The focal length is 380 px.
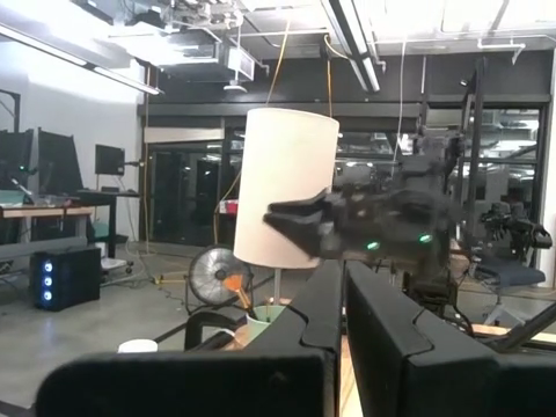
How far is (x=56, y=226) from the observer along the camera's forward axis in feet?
11.559

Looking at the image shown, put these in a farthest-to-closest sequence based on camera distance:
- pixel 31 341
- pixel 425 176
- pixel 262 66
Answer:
pixel 262 66 → pixel 31 341 → pixel 425 176

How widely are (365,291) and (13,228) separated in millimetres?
3878

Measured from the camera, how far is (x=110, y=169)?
4215mm

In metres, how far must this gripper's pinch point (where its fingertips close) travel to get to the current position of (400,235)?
0.340

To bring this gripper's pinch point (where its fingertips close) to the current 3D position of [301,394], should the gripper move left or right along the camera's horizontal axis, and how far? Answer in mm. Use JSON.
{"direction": "left", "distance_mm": 20}

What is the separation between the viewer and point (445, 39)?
12.677 feet

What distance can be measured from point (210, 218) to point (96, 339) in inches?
97.96

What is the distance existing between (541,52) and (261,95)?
10.693ft

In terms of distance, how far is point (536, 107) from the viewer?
3.798m

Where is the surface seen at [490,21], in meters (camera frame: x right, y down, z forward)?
(2.099, -1.853, 3.488)

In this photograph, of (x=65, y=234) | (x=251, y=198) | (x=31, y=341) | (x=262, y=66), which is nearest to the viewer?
(x=251, y=198)

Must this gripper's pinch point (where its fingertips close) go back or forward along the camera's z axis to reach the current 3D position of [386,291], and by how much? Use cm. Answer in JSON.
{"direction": "back", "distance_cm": 2.7}

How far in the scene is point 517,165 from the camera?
3.885 metres

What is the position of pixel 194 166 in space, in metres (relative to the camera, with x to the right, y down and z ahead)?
(-1.087, -0.557, 5.094)

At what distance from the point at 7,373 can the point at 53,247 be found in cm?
134.1

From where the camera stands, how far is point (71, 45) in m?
4.134

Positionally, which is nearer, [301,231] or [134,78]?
[301,231]

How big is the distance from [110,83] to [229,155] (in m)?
1.664

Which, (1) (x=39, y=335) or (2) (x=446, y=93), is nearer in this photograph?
(1) (x=39, y=335)

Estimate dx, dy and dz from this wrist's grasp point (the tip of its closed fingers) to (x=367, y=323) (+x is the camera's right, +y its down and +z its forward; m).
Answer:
(-0.003, 0.004, -0.032)

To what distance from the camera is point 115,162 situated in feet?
13.993

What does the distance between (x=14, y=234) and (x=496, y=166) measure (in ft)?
15.418

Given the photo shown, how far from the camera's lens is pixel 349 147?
4562 millimetres

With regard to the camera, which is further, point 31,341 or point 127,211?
point 127,211

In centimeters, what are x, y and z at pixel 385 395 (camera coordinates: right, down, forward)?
(2.0, 3.4, 6.7)

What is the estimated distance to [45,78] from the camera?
4.249 m
